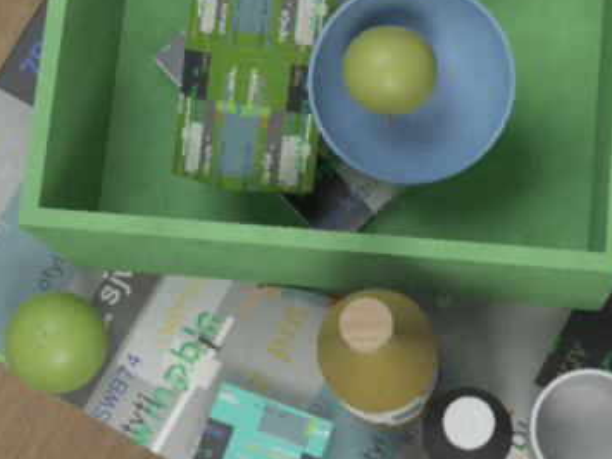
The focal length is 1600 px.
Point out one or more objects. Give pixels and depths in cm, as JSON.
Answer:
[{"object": "bottle", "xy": [380, 358], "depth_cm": 94.4}, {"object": "mug", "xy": [592, 432], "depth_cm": 117.0}]

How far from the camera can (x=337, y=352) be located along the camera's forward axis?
98.1 cm

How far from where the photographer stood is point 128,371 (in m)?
1.215

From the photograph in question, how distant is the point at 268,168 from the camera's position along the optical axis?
1114 millimetres

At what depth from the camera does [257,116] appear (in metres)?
1.100

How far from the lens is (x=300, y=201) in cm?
120.6

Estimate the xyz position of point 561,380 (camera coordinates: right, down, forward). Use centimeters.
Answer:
(17.5, 10.4, 109.4)

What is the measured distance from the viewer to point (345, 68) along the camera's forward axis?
3.608ft

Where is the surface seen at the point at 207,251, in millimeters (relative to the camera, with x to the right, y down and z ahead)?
(-67, 15, 1099)

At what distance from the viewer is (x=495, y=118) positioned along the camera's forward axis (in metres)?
1.124

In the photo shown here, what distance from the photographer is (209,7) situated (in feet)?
3.672
